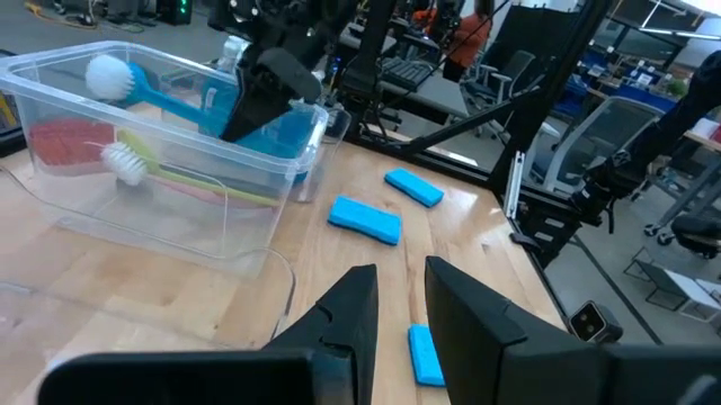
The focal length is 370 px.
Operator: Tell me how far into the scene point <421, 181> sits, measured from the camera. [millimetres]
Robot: Close to 710 millimetres.
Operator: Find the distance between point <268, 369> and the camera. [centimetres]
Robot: I'd estimate 4 centimetres.
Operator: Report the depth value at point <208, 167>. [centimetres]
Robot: 30 centimetres from the camera.
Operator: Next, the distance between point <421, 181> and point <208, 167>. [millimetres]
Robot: Estimated: 477 millimetres.
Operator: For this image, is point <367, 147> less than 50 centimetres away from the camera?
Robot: No
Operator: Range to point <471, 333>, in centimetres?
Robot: 7 centimetres from the camera.
